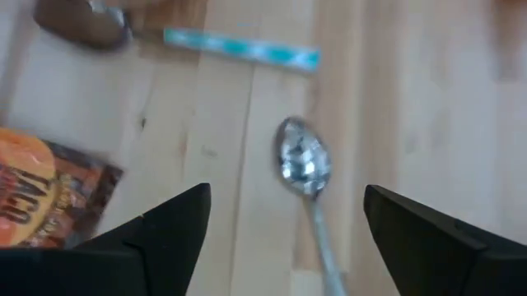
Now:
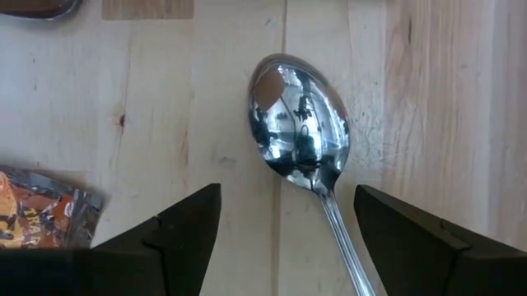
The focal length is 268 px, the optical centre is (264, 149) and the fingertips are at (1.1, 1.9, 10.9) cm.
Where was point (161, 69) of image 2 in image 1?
[174, 94]
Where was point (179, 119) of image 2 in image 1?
[182, 126]
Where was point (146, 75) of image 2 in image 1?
[163, 96]
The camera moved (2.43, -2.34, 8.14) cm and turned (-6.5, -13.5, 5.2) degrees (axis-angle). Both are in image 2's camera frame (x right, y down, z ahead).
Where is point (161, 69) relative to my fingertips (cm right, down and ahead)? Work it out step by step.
Same point in image 1: (174, 94)
Lens distortion: small
Without the rotation = (174, 94) rotated by (6.5, 13.5, -5.2) degrees = (233, 71)
Disparity in x = 233 - 161 = 72 px
Pixels from centre = 233 - 264 = -31 px
Depth = (focal length * move right - pixels from centre * move ahead) / disparity = (268 * 2.43 - (-31) * 8.14) / 72 = (651.24 - (-252.34)) / 72 = 903.58 / 72 = 12.5 cm
Right of the camera = (x - centre x) * depth / focal length = (161 - 264) * 12.5 / 268 = -4.8 cm
Down from the camera = (y - centre y) * depth / focal length = (69 - 149) * 12.5 / 268 = -3.7 cm
From the fingertips = (right, down, depth) - fingertips = (-4.8, -3.7, 12.5) - (1.1, 1.9, 10.9) = (-5.9, -5.6, 1.6) cm
If I closed now, would that point be between the fingertips? no
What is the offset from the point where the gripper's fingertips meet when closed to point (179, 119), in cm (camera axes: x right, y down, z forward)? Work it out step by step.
Same point in image 1: (182, 126)
Lens distortion: small
Without the rotation = (182, 126) rotated by (6.5, 13.5, -5.2) degrees = (244, 101)
Disparity in x = 244 - 179 = 65 px
Pixels from centre = 244 - 264 = -20 px
Depth = (focal length * move right - pixels from centre * move ahead) / disparity = (268 * 2.43 - (-20) * 8.14) / 65 = (651.24 - (-162.8)) / 65 = 814.04 / 65 = 12.5 cm
Right of the camera = (x - centre x) * depth / focal length = (179 - 264) * 12.5 / 268 = -4.0 cm
Down from the camera = (y - centre y) * depth / focal length = (119 - 149) * 12.5 / 268 = -1.4 cm
From the fingertips = (right, down, depth) - fingertips = (-4.0, -1.4, 12.5) - (1.1, 1.9, 10.9) = (-5.1, -3.3, 1.6) cm
If I closed now, would that point be between the fingertips? no
